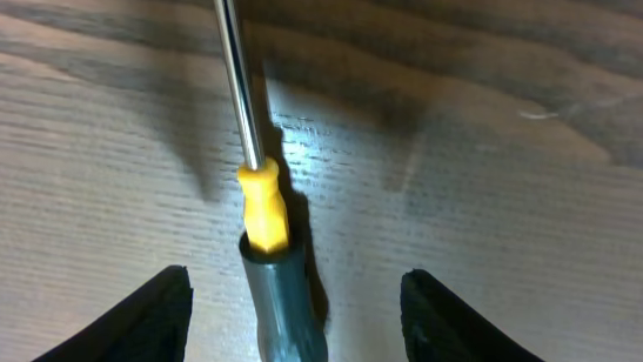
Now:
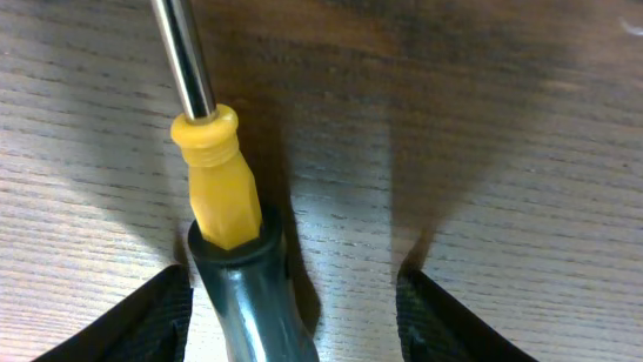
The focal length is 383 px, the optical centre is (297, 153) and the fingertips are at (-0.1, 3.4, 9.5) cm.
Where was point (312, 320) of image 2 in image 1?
[322, 313]
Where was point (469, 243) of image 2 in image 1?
[439, 255]
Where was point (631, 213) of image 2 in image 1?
[550, 233]
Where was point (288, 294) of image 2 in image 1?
[306, 290]
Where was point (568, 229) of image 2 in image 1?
[509, 245]
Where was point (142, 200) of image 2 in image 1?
[204, 220]
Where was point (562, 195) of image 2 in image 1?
[499, 220]
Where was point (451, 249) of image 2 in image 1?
[426, 259]
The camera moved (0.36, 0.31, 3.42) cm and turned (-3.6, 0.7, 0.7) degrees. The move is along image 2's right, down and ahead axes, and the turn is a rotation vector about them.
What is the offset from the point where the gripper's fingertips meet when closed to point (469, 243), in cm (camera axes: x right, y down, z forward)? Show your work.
Match in image 1: (439, 255)
Lens distortion: small
With the camera's turn undone = (439, 255) rotated by (3.6, -0.7, -0.7) degrees = (433, 228)
Shift in x = 433 - 469 = -36 px
Pixels from centre = 433 - 297 = 136 px
Depth = (focal length · move right - pixels from centre · move ahead) / shift = (383 · 0.36 - 136 · 3.42) / (-36) = (137.88 - 465.12) / (-36) = -327.24 / (-36) = 9.1 cm
Right of the camera = (x - centre x) · depth / focal length = (469 - 297) · 9.1 / 383 = 4.1 cm
Down from the camera = (y - centre y) · depth / focal length = (243 - 153) · 9.1 / 383 = 2.1 cm
Offset = (right, down, depth) - fingertips = (4.1, 2.1, 9.1) - (-0.1, 3.4, 9.5) = (4.2, -1.3, -0.4) cm
Between the fingers? maybe
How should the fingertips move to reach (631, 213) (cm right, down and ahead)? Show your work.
Match in image 1: (550, 233)
Lens distortion: small
With the camera's turn undone = (550, 233) rotated by (3.6, -0.7, -0.7) degrees = (541, 205)
Shift in x = 541 - 631 = -90 px
Pixels from centre = 541 - 297 = 244 px
Depth = (focal length · move right - pixels from centre · move ahead) / shift = (383 · 0.36 - 244 · 3.42) / (-90) = (137.88 - 834.48) / (-90) = -696.6 / (-90) = 7.7 cm
Right of the camera = (x - centre x) · depth / focal length = (631 - 297) · 7.7 / 383 = 6.7 cm
Down from the camera = (y - centre y) · depth / focal length = (213 - 153) · 7.7 / 383 = 1.2 cm
Offset = (right, down, depth) - fingertips = (6.7, 1.2, 7.7) - (-0.1, 3.4, 9.5) = (6.8, -2.2, -1.8) cm
Between the fingers? no
